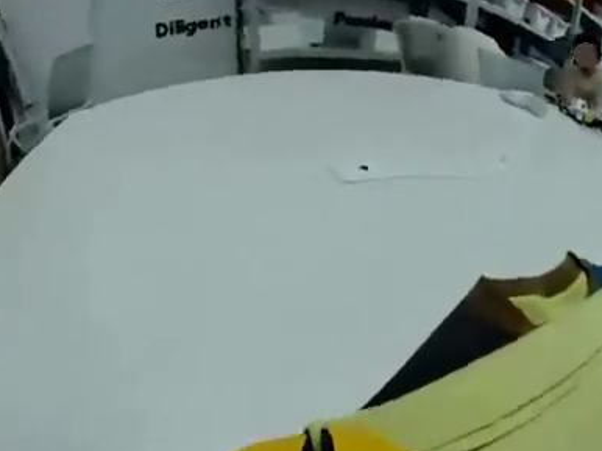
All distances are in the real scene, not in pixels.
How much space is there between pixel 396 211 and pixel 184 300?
0.560ft

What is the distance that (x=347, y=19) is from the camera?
87.86 inches

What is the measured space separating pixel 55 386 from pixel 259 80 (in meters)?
0.704

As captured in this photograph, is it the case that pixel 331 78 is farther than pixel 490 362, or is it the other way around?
pixel 331 78

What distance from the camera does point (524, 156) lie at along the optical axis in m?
0.405

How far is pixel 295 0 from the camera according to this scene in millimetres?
2041

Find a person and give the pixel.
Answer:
[582, 66]

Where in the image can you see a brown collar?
[506,294]

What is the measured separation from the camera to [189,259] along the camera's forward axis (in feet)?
0.681

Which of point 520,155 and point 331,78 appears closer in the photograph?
point 520,155

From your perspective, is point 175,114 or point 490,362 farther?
point 175,114

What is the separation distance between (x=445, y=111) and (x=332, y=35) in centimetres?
215.5

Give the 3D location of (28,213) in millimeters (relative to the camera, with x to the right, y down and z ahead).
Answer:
(-299, -30, 276)

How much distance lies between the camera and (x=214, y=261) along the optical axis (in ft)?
0.674

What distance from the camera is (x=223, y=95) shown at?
22.76 inches

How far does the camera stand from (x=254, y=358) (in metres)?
0.149

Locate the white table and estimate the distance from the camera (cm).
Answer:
(200,237), 22.6 cm

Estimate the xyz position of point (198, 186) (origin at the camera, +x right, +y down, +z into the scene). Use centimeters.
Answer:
(-9.1, -3.7, 28.8)

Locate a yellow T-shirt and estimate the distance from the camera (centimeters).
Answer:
(559, 409), 10.6 centimeters

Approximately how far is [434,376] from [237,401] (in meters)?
0.092

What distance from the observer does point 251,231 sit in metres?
0.230
